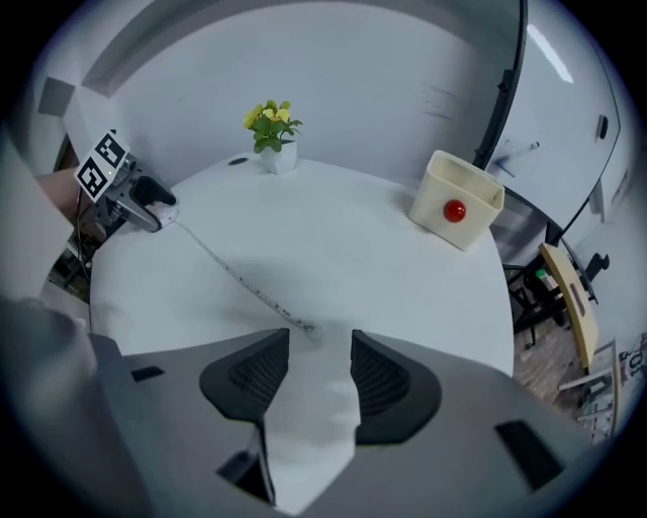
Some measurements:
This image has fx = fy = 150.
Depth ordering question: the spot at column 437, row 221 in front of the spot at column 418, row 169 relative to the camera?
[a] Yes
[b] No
a
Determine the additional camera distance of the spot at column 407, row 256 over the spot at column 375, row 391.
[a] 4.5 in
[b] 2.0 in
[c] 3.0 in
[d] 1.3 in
a
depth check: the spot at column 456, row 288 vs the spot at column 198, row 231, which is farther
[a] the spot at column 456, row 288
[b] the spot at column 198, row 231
b
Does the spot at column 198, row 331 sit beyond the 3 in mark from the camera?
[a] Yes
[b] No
a
